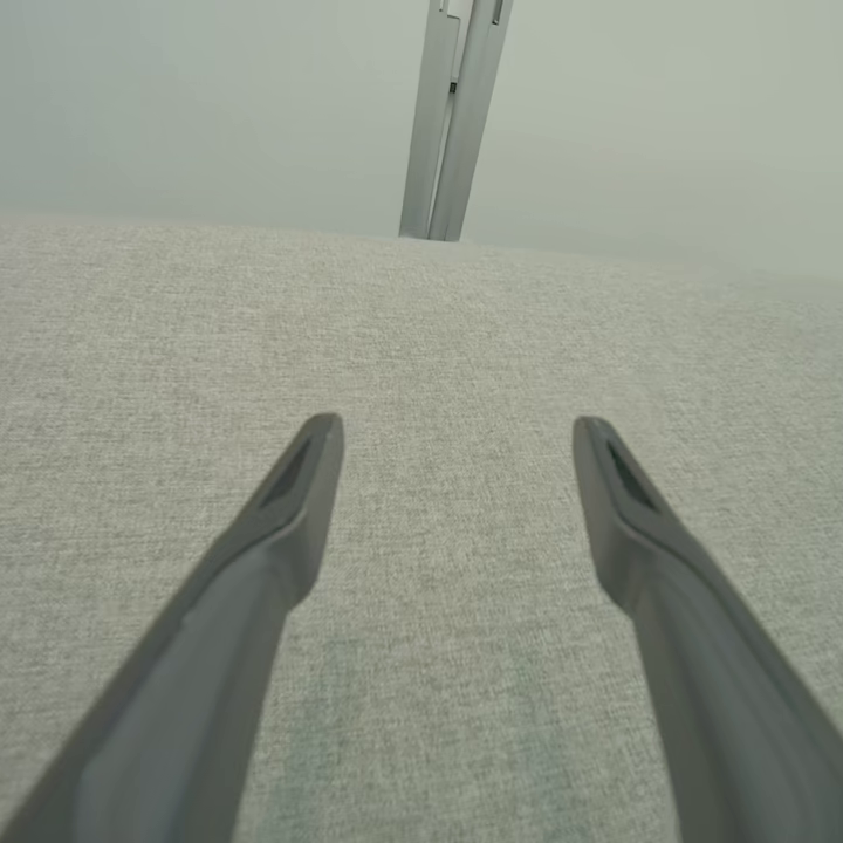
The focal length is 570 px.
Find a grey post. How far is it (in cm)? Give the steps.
Location: (452, 117)
Opposite edges: (414, 112), (485, 122)
Apparent span = sqrt((485 - 414)**2 + (122 - 112)**2) = 72 px
Physical span ~ 7.6 cm
Distance from the camera = focal length * physical span / apparent span = 570 * 7.6 / 72 = 60.2 cm
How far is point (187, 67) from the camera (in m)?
0.520
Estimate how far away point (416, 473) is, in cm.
18.9
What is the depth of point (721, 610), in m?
0.066
